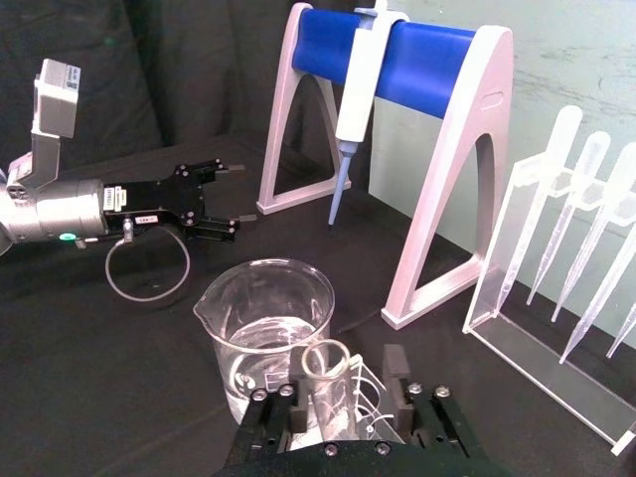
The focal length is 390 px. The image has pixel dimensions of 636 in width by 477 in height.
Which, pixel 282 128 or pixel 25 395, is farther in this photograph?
pixel 282 128

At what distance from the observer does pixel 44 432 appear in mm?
320

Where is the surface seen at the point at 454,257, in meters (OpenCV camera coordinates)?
(0.180, 0.024, 0.511)

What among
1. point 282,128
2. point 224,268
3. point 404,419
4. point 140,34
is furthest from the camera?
point 140,34

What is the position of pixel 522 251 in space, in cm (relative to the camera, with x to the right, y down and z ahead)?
(17.9, 1.1, 34.0)

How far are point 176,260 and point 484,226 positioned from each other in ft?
1.23

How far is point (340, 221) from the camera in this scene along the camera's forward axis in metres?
0.58

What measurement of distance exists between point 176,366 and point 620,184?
1.276ft

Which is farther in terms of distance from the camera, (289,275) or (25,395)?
(25,395)

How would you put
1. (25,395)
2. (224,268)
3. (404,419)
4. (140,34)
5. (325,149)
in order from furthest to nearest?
(325,149) > (140,34) > (224,268) > (25,395) > (404,419)

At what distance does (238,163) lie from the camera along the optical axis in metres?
0.75

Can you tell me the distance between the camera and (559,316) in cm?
42.2

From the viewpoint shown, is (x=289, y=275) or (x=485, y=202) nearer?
(x=289, y=275)

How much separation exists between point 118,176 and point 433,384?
25.17 inches

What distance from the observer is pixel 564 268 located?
27.05 inches

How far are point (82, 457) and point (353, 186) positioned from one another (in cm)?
51.7

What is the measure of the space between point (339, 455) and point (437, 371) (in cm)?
30.4

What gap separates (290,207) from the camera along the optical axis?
616mm

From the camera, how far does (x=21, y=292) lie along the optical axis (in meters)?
0.46

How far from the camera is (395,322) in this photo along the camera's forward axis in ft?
1.32

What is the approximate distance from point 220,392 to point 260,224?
0.28 m

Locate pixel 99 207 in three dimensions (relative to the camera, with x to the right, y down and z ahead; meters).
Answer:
(-0.211, -0.031, 0.378)

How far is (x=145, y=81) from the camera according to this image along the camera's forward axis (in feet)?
2.39
